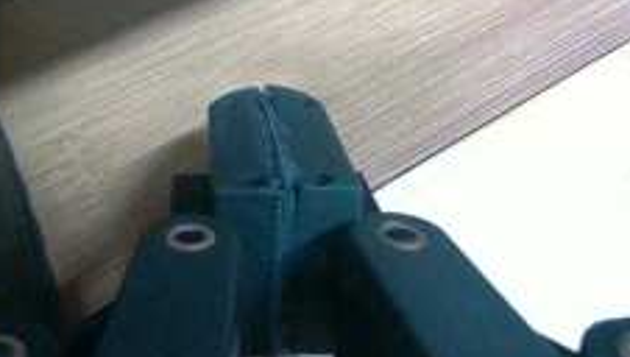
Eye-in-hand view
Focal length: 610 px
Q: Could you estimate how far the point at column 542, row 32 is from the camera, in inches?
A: Approximately 5.6 in
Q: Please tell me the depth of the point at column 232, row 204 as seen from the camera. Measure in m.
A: Approximately 0.075 m
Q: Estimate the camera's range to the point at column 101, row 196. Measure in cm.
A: Approximately 11.0 cm
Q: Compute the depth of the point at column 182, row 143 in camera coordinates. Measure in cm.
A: Approximately 11.8 cm
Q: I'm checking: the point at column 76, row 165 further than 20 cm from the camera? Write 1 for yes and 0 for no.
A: 0
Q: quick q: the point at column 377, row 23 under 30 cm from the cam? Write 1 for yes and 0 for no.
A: 1
